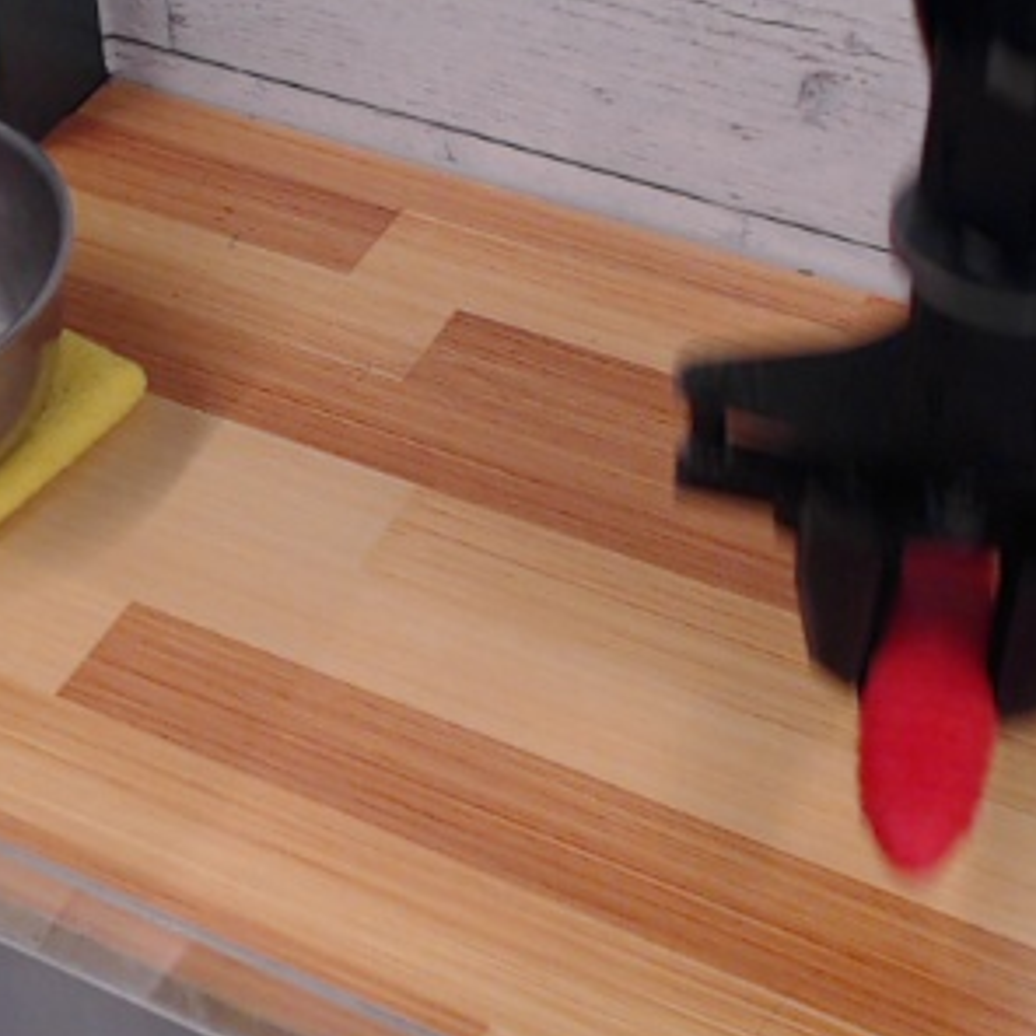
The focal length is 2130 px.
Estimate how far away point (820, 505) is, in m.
0.363
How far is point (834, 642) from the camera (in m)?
0.389
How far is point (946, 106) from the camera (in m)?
0.304
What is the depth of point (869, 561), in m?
0.367
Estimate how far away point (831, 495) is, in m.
0.364
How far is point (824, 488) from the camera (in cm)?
36.5
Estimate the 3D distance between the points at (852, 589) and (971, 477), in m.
0.037
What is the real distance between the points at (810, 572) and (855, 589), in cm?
0.9
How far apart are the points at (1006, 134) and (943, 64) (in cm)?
1.3
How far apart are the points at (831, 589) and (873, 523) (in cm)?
1.8
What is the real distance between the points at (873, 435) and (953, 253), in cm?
4.6
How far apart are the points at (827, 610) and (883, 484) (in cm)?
2.7
